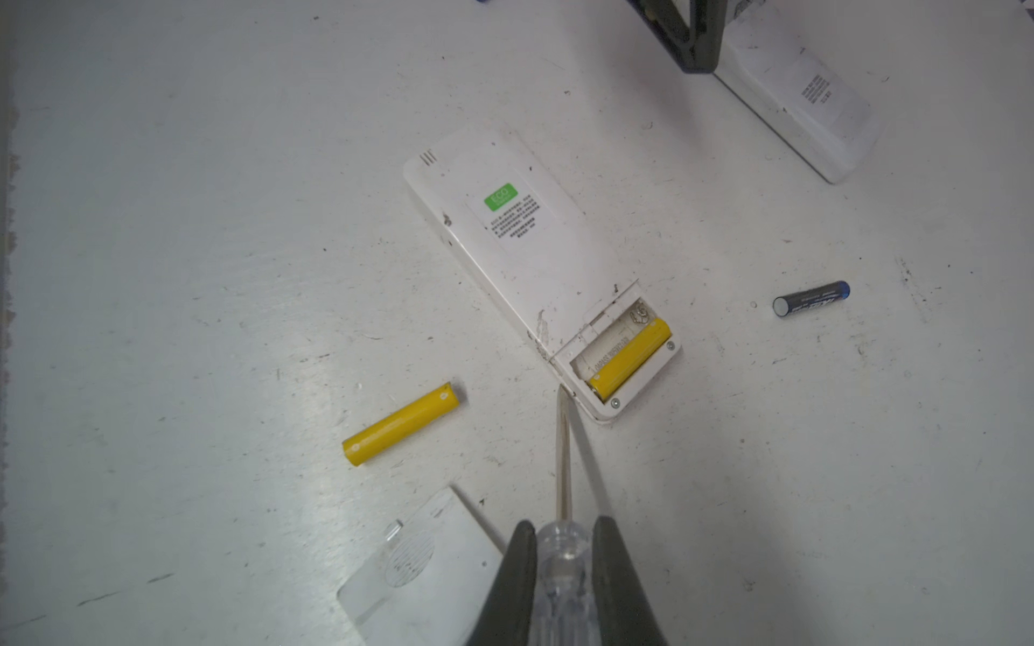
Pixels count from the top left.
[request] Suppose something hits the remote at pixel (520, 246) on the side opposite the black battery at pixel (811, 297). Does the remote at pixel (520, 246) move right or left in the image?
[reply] right
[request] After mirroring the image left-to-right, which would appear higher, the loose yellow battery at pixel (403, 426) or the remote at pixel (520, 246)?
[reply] the remote
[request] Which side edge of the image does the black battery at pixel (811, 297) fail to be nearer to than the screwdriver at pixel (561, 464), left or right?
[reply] left
